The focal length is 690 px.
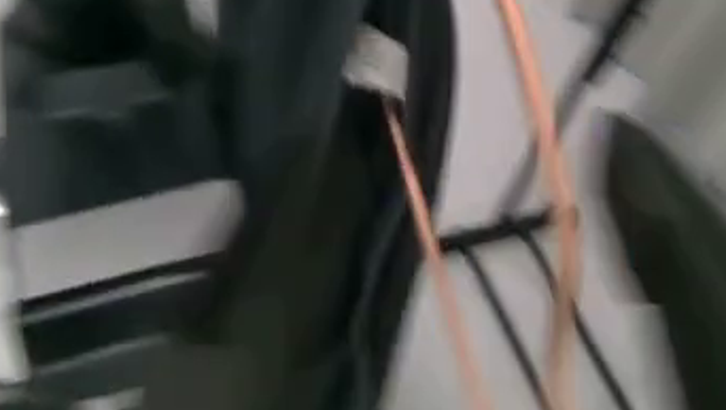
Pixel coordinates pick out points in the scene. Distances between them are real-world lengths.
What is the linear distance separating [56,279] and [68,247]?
0.02 meters

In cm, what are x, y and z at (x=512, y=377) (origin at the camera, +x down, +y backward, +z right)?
(30.3, -122.8, 26.7)

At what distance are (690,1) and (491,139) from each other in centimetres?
61.7

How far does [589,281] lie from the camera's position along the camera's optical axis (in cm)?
135.2

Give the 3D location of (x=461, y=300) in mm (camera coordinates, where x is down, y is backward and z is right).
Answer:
(176, -1289, 186)

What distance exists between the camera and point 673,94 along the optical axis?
1684mm

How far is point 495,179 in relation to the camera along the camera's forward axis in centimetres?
148.3

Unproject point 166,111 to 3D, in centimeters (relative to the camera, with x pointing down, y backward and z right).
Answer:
(-6.7, -49.3, -13.8)

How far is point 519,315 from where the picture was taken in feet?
4.27

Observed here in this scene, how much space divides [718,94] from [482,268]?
2.505ft

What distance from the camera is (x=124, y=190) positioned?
456 mm

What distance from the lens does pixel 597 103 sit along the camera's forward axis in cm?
165.8

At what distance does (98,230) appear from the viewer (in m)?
0.44

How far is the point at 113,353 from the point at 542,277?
3.461 ft

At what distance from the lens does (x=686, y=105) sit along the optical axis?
5.447 ft

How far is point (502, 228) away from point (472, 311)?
19.6 cm

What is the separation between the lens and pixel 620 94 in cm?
172.2
